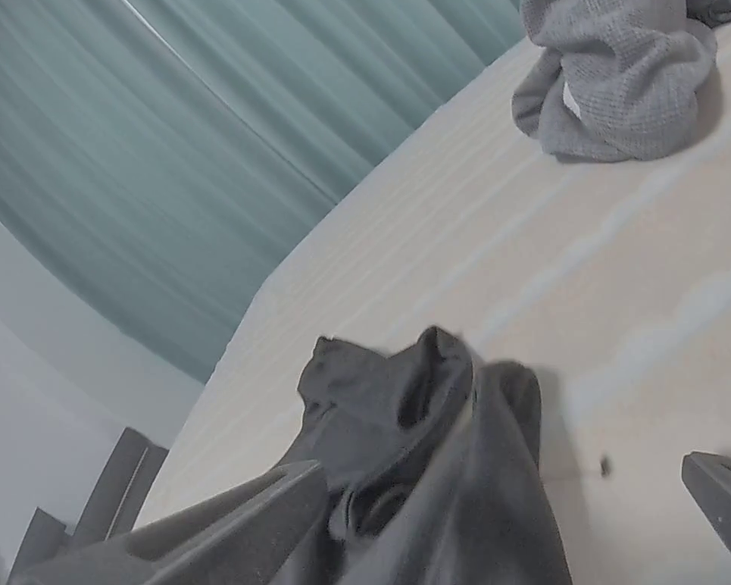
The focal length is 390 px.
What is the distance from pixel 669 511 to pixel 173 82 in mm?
1862

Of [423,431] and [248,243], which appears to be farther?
[248,243]

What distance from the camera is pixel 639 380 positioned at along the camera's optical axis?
0.112 metres

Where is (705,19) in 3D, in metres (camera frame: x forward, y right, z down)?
(0.189, 0.254, -0.225)

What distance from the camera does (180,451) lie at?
803 mm

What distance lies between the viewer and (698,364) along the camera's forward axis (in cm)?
9.5

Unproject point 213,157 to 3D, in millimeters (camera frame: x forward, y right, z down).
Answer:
(1625, -658, -544)

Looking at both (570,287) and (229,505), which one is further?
(570,287)

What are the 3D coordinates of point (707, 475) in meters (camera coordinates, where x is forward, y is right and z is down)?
(0.061, 0.073, 0.044)

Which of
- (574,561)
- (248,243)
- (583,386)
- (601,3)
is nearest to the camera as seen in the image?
(574,561)

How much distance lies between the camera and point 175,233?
1.896 m

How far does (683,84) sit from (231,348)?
1.105 meters

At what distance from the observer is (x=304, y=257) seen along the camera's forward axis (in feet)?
3.402

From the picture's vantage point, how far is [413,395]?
0.195 meters

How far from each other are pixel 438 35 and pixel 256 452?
1348 millimetres

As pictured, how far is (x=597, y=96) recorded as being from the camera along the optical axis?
0.171 metres

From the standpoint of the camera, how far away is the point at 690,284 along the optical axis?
113 millimetres

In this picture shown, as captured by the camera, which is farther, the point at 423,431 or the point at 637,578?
the point at 423,431

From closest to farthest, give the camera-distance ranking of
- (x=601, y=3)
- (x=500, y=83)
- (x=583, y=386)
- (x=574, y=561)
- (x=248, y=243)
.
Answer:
(x=574, y=561), (x=583, y=386), (x=601, y=3), (x=500, y=83), (x=248, y=243)

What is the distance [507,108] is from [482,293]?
362 millimetres

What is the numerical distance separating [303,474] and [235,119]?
65.62 inches

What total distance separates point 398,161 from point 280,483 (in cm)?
89.7

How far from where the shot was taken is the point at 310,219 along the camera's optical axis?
1709mm
